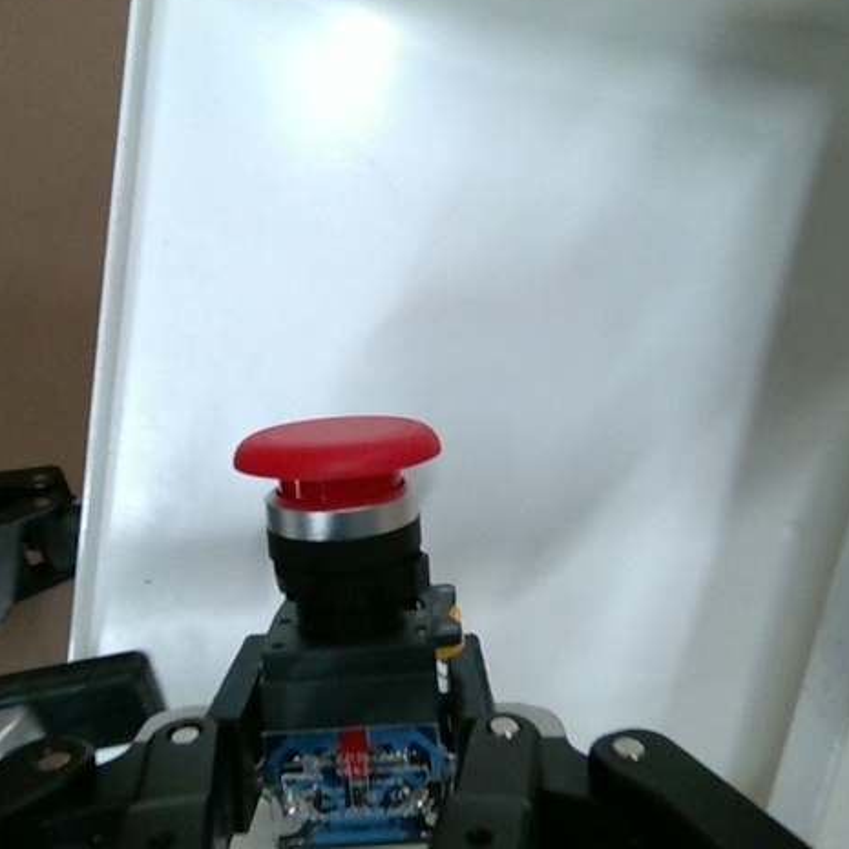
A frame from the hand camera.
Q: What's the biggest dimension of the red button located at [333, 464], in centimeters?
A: about 3.8 cm
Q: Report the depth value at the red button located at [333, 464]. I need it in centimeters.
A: about 13.0 cm
